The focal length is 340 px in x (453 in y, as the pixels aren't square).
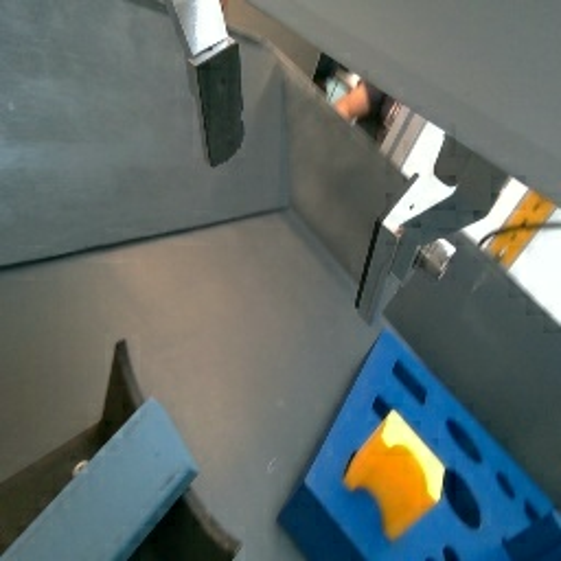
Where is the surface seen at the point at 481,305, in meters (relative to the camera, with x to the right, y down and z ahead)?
(0.295, 0.027, 0.483)

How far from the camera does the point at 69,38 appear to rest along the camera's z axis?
1.115ft

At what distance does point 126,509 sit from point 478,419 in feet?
1.606

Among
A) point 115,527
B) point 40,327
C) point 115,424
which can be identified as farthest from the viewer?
point 40,327

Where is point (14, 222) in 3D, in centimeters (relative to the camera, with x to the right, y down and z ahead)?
(-23.1, -3.9, 30.0)

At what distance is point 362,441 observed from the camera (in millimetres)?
303

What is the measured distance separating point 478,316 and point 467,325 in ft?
0.056

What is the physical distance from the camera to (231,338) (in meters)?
0.374

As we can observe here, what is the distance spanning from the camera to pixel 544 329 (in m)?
0.447

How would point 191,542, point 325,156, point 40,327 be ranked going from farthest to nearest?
1. point 325,156
2. point 40,327
3. point 191,542

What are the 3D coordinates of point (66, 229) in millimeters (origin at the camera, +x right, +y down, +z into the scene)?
(-204, -38, 333)

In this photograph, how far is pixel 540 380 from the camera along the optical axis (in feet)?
1.483

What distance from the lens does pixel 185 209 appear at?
0.444m

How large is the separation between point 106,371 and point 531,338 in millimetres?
515

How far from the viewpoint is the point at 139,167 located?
1.294 feet

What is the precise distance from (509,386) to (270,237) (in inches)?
14.74

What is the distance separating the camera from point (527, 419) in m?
0.461

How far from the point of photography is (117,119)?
1.232ft

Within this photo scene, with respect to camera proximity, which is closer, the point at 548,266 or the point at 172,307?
the point at 172,307

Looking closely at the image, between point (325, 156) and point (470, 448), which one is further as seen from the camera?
point (325, 156)

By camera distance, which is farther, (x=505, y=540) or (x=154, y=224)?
(x=154, y=224)

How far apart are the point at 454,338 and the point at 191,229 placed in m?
0.396

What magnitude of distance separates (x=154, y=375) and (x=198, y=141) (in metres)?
0.260
